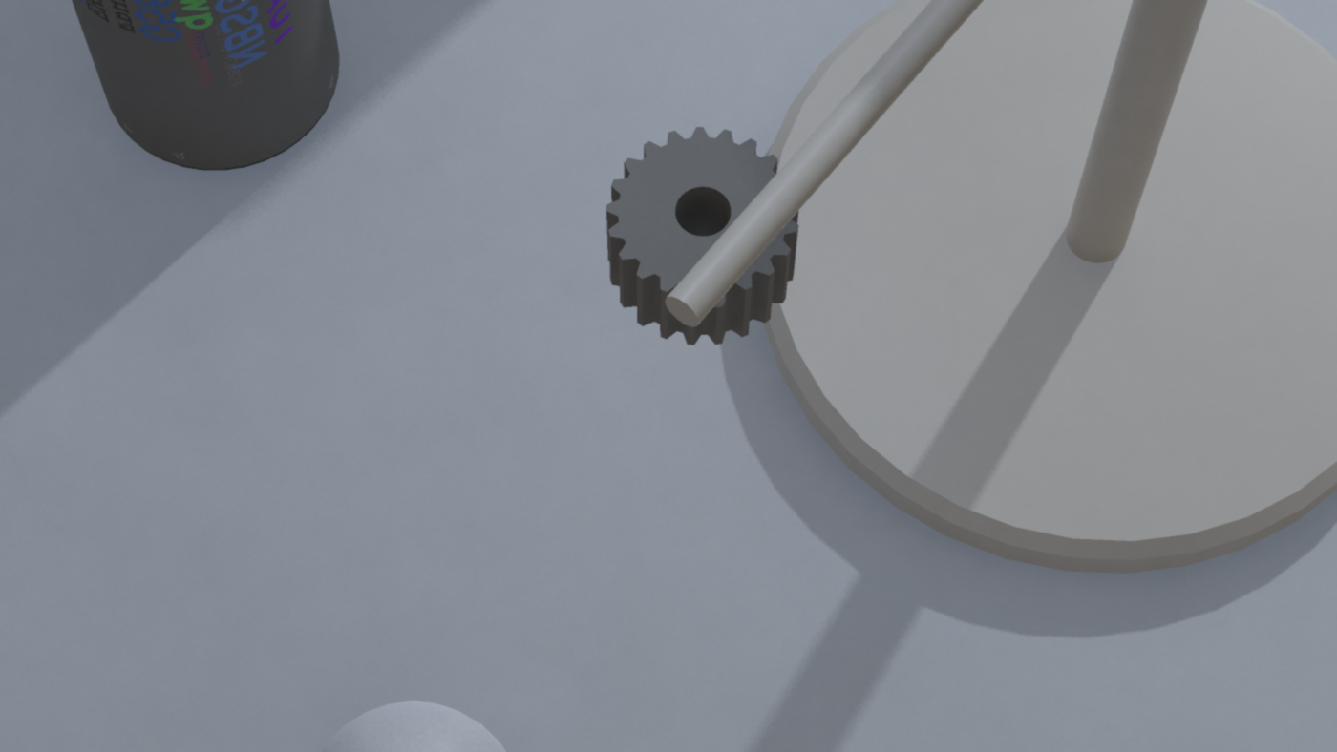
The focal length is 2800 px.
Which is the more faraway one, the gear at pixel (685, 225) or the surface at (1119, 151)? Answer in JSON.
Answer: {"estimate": "surface at (1119, 151)"}
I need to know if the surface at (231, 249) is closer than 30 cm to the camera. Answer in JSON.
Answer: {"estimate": false}
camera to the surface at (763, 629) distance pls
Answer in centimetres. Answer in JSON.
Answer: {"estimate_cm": 58.0}
